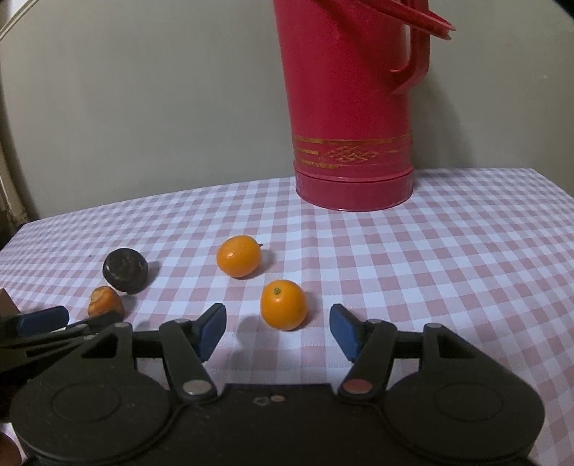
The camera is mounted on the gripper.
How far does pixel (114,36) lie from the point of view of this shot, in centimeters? About 29.2 centimetres.
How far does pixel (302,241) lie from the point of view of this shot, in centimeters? About 24.8 centimetres.
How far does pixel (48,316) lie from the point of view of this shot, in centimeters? About 13.4 centimetres.
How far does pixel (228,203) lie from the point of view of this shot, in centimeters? About 33.5 centimetres.
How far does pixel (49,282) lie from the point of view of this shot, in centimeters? About 23.1 centimetres.
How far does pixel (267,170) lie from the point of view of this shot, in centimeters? About 41.1 centimetres.
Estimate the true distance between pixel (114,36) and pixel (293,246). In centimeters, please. About 44.8 centimetres.
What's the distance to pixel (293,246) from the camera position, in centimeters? About 24.2 centimetres.
